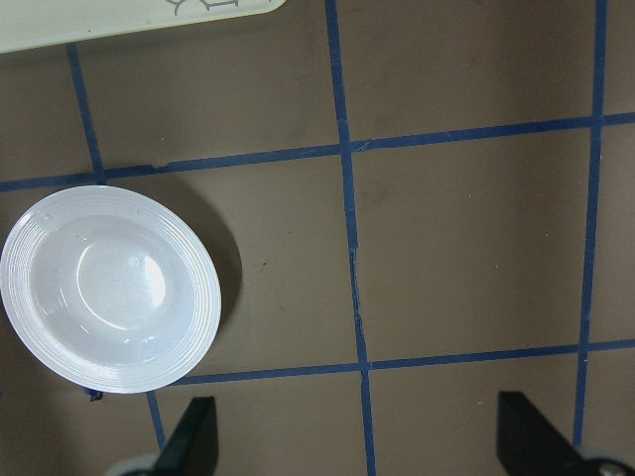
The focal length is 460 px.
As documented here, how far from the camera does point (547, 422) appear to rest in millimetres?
125

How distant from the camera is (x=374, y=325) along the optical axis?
0.495m

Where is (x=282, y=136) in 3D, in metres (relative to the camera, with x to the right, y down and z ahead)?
(-0.040, -0.095, 0.443)

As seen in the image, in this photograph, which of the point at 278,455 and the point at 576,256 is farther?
the point at 278,455

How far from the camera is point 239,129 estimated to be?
44.3 centimetres

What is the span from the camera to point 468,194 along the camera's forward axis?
1.490 feet

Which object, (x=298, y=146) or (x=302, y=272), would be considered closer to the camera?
(x=298, y=146)

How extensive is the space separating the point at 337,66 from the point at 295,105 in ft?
0.174

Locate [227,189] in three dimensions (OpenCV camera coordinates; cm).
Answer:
(-9.6, -4.5, 45.9)

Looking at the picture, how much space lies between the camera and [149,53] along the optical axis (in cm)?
42.5

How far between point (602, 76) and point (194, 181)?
1.308ft

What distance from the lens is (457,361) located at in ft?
1.653

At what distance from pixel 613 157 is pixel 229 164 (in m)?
0.372

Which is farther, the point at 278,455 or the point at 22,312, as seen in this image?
the point at 278,455

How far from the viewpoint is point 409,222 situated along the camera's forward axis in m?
0.463

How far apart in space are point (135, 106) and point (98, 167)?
7.3 centimetres

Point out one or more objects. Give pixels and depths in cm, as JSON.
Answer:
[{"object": "white round plate", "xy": [108, 287], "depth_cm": 48.5}]

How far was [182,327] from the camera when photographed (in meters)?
0.479
